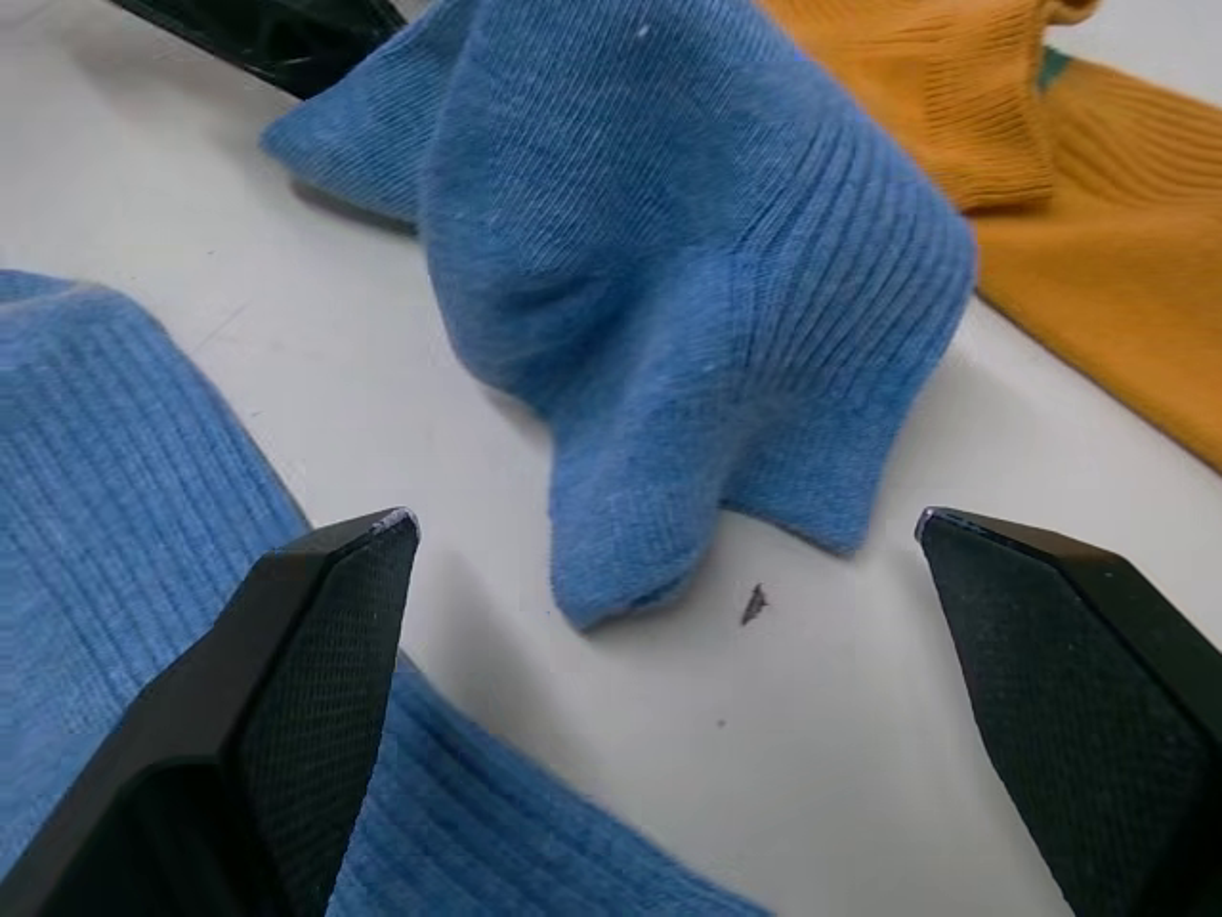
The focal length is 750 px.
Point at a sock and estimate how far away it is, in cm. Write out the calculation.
Pixel: (690, 256)
Edge pixels: (451, 337), (941, 197)
Apparent span = √((941 − 451)² + (337 − 197)²) = 510 px
Physical span ≈ 8.0 cm
Depth = focal length × physical span ÷ apparent span = 750 × 8.0 ÷ 510 = 11.8 cm
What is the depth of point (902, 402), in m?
0.115
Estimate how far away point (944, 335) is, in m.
0.111
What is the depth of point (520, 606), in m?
0.115
